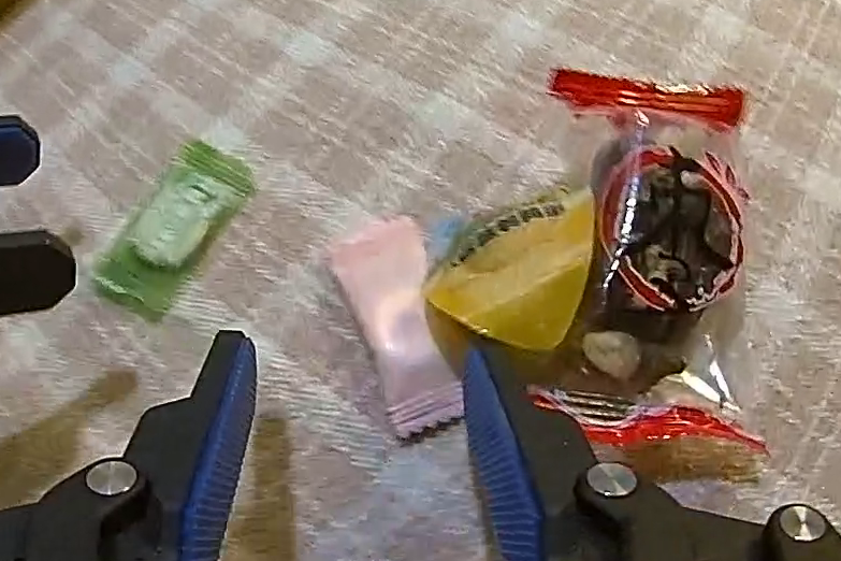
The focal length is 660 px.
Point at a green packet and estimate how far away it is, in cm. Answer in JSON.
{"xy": [160, 246], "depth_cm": 16.3}
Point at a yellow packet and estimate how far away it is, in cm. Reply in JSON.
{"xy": [511, 275], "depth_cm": 12.2}
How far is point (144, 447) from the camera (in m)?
0.083
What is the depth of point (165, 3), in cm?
21.8
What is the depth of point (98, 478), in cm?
7.3
